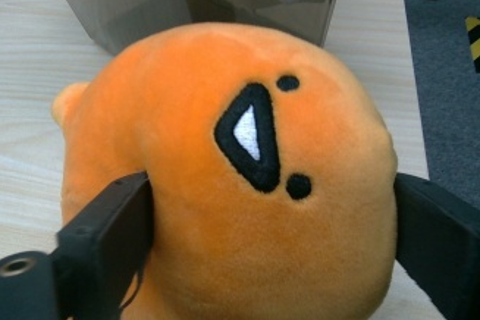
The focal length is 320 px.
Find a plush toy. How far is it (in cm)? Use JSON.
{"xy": [225, 107], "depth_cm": 7.3}
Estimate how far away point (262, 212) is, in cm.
7.1
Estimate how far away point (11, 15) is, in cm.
34.0
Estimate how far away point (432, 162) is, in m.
0.93
